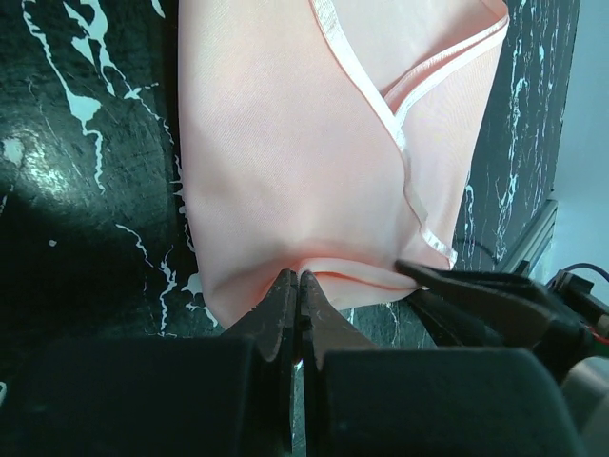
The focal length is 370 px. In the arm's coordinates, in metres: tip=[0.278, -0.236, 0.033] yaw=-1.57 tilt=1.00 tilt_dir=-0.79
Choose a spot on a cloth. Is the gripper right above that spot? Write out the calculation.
Cloth: at (330, 114)
Spot straight below the gripper: (301, 280)
Error right in the image ≈ 0.039 m
Error up in the image ≈ 0.067 m
Image right, in the arm's axes = (cos(yaw), sin(yaw)) = (cos(-1.57), sin(-1.57)) = (0.001, -1.000)
Image up, in the arm's axes = (-sin(yaw), cos(yaw)) = (1.000, 0.001)
Move = error right · image right + error up · image up = 0.039 · (0.001, -1.000) + 0.067 · (1.000, 0.001) = (0.067, -0.039) m
Goal = tip + move = (0.278, -0.236) + (0.067, -0.039) = (0.345, -0.275) m
Length of the move = √(0.067² + (-0.039)²) = 0.078 m
Lined up (within 0.02 m)? 0.078 ≥ 0.02, so no
